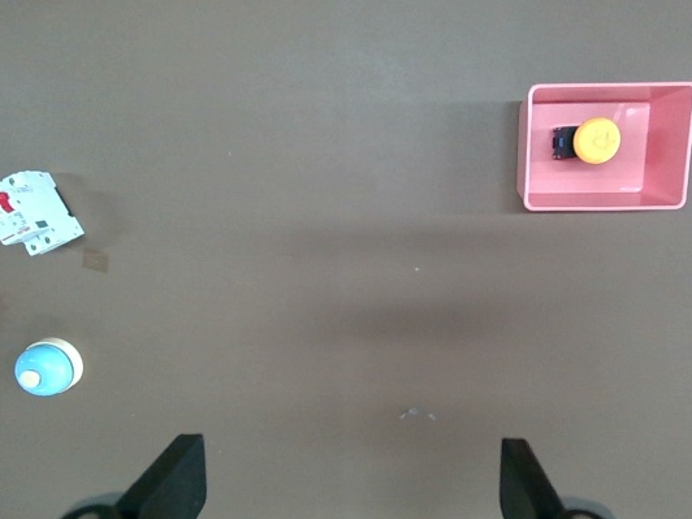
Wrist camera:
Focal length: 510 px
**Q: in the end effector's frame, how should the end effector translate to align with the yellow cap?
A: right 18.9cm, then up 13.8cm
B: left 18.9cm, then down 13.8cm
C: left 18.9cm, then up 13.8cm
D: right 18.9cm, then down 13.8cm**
A: right 18.9cm, then up 13.8cm

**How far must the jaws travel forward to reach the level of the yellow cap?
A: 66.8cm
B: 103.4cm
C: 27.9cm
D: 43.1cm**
C: 27.9cm

